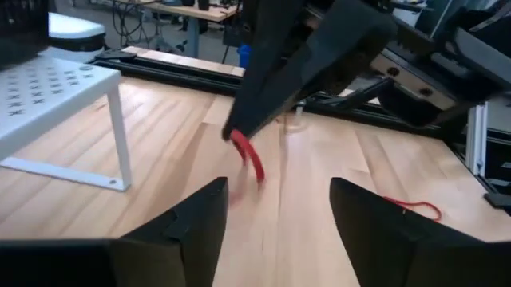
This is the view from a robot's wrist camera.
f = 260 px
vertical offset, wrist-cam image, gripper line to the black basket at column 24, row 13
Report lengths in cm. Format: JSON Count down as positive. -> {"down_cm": -8}
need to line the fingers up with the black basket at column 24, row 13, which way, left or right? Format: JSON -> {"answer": "left"}
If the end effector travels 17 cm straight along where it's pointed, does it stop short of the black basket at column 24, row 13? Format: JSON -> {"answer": false}
